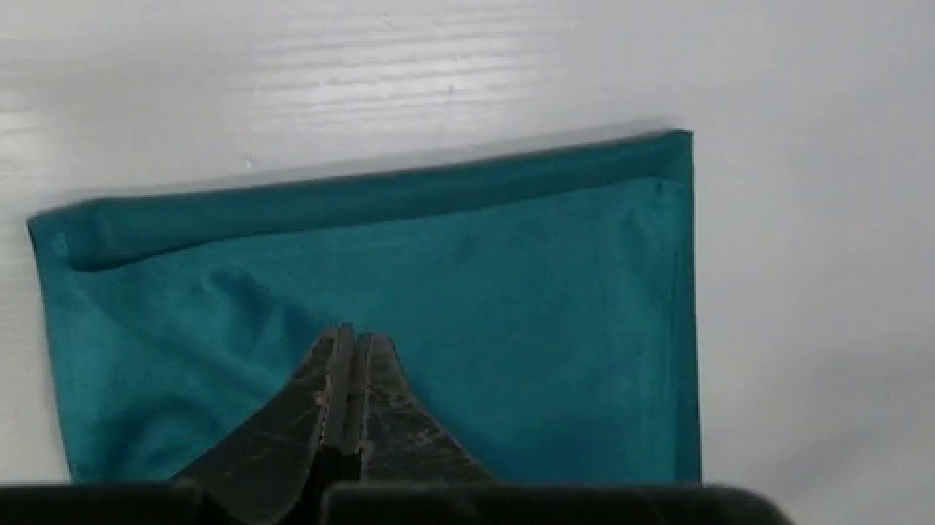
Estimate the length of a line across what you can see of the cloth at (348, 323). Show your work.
Real span ≈ 24.8 cm
Endpoints: (50, 339), (692, 305)
Span in the image = √((692 − 50)² + (339 − 305)²) = 643 px
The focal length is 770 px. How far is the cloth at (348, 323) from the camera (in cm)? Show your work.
Distance from the camera = focal length × real span ÷ span in the image = 770 × 24.8 ÷ 643 = 29.7 cm
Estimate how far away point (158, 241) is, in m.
0.245
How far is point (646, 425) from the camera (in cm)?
32.9
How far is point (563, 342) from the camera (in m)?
0.308
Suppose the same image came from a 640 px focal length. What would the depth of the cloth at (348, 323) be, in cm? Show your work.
Distance from the camera = focal length × real span ÷ span in the image = 640 × 24.8 ÷ 643 = 24.7 cm
